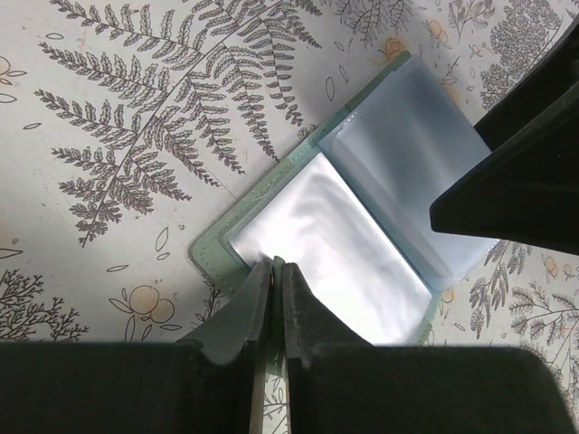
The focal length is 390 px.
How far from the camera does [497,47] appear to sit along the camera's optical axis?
27.0 cm

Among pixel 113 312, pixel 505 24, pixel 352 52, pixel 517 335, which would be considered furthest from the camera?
pixel 505 24

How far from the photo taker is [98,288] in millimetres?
127

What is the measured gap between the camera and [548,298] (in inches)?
9.60

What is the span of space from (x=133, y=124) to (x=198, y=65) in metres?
0.039

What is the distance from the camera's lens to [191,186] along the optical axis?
0.149 metres

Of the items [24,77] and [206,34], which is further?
[206,34]

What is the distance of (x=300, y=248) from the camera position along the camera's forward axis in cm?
16.5

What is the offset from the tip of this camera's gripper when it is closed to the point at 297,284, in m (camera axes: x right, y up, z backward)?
(0.007, 0.000, 0.033)

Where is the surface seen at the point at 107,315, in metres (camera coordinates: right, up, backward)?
(-0.061, -0.033, -0.127)

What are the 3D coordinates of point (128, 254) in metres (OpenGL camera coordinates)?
(-0.056, -0.013, -0.134)

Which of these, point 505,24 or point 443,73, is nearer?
point 443,73

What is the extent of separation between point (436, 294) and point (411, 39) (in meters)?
0.146

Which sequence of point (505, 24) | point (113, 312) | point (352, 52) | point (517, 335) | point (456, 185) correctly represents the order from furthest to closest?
point (505, 24), point (517, 335), point (352, 52), point (456, 185), point (113, 312)

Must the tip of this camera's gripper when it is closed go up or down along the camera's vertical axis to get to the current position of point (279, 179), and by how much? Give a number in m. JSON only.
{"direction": "up", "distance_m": 0.036}

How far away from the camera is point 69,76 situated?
13.6 cm

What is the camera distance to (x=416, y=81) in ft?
0.622

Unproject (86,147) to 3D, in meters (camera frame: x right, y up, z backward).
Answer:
(-0.071, 0.024, -0.134)

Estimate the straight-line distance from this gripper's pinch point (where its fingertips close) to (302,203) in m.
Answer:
0.034

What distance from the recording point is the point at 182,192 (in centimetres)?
14.7

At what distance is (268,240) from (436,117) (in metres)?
0.103

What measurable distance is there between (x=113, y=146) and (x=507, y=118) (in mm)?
178

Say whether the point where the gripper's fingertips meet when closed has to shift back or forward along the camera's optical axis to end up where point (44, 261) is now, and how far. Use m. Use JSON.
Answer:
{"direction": "back", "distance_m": 0.027}

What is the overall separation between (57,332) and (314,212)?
10.5 centimetres

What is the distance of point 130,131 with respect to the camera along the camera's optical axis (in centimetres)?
14.2

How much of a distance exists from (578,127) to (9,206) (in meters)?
0.178

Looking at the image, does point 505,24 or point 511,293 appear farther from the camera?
point 505,24
